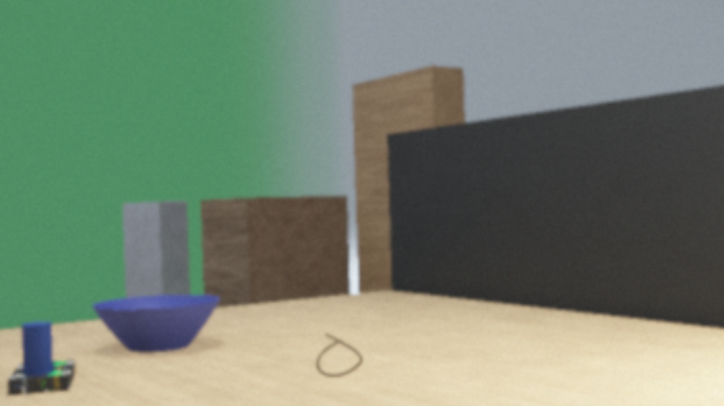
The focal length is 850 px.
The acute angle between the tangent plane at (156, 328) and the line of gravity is 35°.
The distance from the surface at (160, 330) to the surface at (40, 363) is 210 millimeters.
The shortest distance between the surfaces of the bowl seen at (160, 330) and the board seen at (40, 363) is 102 millimeters.
